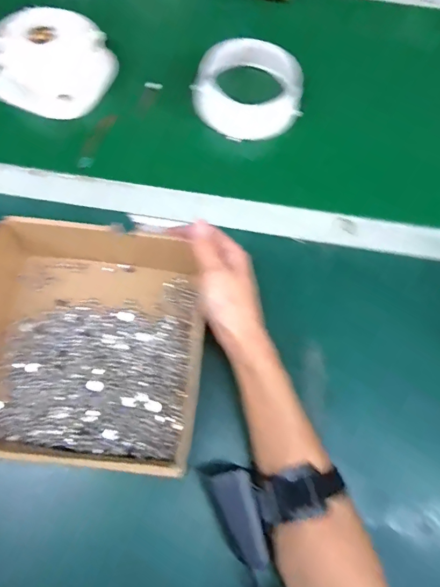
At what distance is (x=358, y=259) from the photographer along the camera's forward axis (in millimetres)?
519

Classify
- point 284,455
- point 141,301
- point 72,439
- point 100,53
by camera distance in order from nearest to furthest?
1. point 284,455
2. point 72,439
3. point 141,301
4. point 100,53

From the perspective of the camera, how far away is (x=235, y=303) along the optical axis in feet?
1.237

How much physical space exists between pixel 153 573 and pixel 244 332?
240mm

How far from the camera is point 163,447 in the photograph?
40.6cm

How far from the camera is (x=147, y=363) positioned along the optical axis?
426 millimetres

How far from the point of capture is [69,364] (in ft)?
1.356

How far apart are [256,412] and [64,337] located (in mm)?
199

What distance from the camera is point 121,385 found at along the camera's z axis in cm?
41.5

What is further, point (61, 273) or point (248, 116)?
point (248, 116)

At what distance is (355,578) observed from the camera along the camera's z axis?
1.089ft

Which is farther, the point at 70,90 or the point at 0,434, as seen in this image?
the point at 70,90

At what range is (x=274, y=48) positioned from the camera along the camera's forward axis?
1.666 ft

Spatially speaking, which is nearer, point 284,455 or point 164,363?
point 284,455

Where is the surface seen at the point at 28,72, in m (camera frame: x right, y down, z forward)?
(-0.239, -0.275, 0.498)

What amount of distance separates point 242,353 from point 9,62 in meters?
0.446

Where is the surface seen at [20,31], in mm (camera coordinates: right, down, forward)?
(-245, -321, 485)

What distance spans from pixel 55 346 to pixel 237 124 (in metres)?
0.349

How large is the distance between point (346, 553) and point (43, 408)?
27.5 cm

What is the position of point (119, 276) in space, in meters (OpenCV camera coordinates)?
(-0.108, -0.019, 0.453)

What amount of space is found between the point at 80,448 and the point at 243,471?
148 millimetres

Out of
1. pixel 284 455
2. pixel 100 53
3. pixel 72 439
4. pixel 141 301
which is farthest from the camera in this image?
pixel 100 53

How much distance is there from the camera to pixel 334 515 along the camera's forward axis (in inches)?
13.60
